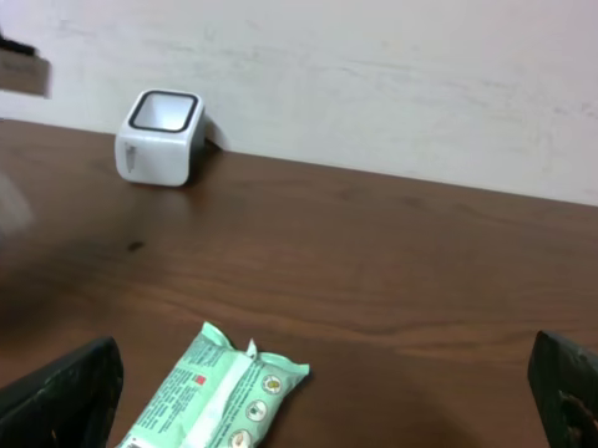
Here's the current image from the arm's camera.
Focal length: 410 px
Input: how far r the fingers from the pale green wipes packet
[cm] No need to be exact.
Output: 16
